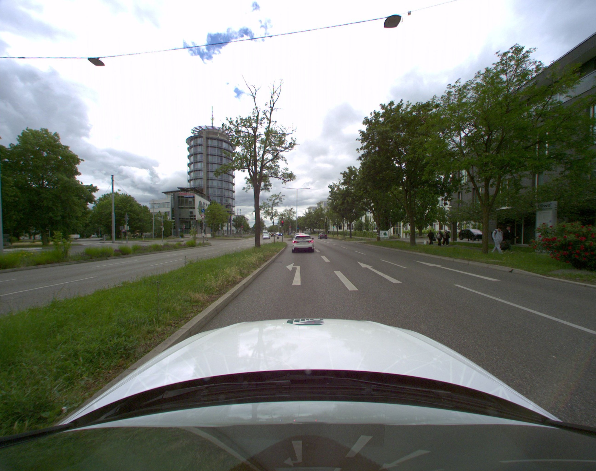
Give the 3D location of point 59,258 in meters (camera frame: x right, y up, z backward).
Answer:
(-14.71, -1.44, -13.54)

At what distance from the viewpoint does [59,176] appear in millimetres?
26690

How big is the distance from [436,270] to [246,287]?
7.15 m

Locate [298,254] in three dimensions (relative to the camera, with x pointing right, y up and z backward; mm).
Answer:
(-269, -1462, -16081)

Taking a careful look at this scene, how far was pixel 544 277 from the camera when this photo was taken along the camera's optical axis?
6796 millimetres

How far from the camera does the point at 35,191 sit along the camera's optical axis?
26657 millimetres

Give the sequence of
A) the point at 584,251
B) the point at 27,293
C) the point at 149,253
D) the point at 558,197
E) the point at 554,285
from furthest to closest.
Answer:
1. the point at 149,253
2. the point at 558,197
3. the point at 584,251
4. the point at 27,293
5. the point at 554,285

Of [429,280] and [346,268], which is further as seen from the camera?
[346,268]

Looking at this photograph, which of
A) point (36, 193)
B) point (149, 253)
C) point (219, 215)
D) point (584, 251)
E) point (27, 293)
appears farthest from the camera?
point (219, 215)

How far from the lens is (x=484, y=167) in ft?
30.5

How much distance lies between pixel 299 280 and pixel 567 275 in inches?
323

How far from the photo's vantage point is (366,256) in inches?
540

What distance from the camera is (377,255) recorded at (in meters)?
14.5

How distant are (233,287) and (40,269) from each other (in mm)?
12997

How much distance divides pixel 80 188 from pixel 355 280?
36.6m

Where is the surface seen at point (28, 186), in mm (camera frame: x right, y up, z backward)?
(-32239, 5581, -26241)

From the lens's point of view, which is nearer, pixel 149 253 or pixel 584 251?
pixel 584 251

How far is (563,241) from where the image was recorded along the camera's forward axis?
24.0 ft

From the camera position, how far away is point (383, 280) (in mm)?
6927

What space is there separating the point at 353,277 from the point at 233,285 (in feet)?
12.7

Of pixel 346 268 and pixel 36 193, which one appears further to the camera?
pixel 36 193

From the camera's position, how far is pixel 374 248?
788 inches

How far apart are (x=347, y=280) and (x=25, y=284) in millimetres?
10882
